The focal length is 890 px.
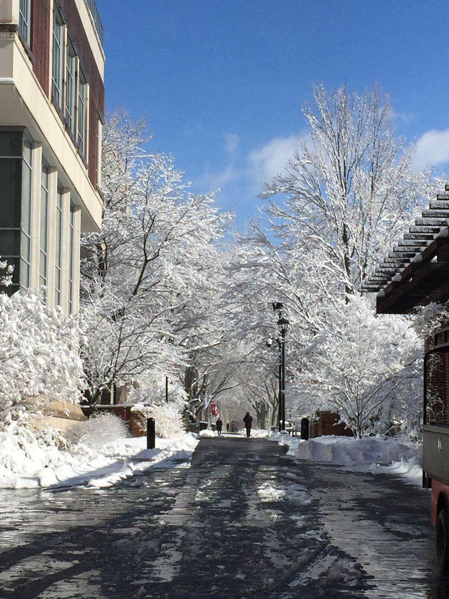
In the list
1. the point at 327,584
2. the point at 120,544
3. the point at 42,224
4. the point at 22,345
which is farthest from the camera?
the point at 42,224

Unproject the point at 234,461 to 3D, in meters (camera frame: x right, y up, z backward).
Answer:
(0.29, -4.75, -26.22)

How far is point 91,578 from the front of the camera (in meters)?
7.63

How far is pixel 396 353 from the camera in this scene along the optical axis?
30.4 metres

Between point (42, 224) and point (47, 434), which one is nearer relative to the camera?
point (47, 434)

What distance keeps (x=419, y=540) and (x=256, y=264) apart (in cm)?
3107

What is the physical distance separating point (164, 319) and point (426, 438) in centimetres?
3367

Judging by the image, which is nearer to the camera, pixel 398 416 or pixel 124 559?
pixel 124 559

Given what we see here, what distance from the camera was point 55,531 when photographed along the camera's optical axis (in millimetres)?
10680

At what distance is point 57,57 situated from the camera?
30375 mm

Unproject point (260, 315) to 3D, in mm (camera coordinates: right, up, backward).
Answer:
(1759, -763, -43094)

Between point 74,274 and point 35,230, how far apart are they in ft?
27.4

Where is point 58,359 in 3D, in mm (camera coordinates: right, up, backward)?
(-3915, -1409, -21031)

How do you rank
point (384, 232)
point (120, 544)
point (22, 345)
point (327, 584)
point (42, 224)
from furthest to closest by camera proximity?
point (384, 232), point (42, 224), point (22, 345), point (120, 544), point (327, 584)

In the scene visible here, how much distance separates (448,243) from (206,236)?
104 ft

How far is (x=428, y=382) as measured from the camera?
23.6 metres

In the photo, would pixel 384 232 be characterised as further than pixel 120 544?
Yes

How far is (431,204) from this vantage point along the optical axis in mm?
14852

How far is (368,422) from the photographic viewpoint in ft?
103

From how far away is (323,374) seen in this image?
3178 centimetres

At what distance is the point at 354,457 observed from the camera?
27.5m

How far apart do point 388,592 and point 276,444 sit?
33.7 metres

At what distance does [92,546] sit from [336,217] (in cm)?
3134
